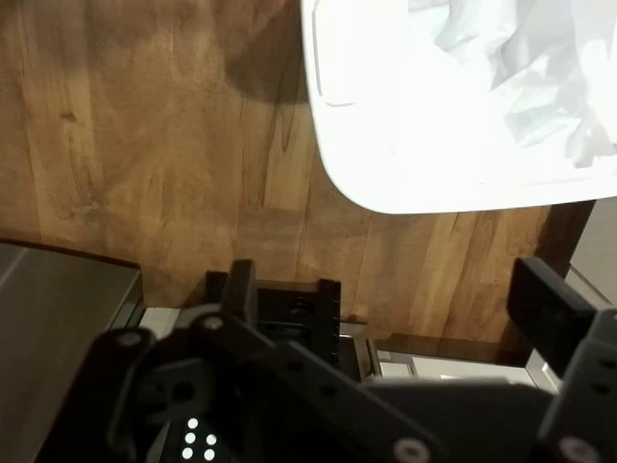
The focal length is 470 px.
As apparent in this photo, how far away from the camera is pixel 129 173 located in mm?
1040

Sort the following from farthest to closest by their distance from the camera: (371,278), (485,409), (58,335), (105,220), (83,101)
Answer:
(371,278) → (105,220) → (83,101) → (58,335) → (485,409)

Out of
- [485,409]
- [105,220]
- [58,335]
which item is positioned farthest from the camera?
[105,220]

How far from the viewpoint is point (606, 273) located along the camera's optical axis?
1052 millimetres

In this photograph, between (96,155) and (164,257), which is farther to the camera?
(164,257)

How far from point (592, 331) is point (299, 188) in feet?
3.166

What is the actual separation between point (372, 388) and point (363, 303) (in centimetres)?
114.0

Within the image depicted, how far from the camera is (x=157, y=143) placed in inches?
39.80

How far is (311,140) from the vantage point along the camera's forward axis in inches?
40.21

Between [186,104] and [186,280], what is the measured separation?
435 mm

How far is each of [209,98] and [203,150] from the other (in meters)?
0.115

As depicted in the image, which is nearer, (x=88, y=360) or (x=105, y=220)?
(x=88, y=360)

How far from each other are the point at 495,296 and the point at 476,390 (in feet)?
4.021

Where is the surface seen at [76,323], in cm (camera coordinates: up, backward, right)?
(-18.2, -92.0, -45.9)

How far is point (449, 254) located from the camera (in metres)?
1.163

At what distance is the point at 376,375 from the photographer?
1.118 metres

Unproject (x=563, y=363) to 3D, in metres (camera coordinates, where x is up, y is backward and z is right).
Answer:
(-0.037, -0.133, 0.071)

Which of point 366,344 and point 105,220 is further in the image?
point 366,344

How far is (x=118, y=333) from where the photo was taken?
105mm

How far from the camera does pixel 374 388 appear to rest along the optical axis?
3.76 inches

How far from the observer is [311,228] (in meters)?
1.115

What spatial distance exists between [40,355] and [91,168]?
1.349 ft

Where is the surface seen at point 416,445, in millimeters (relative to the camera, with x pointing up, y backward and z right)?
(-32, -71, 16)
